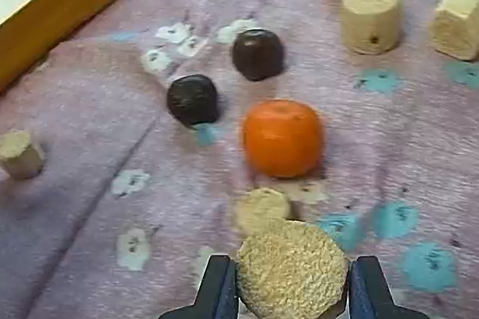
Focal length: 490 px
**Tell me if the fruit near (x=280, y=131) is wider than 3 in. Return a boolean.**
False

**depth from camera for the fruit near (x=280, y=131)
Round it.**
Approx. 8 in

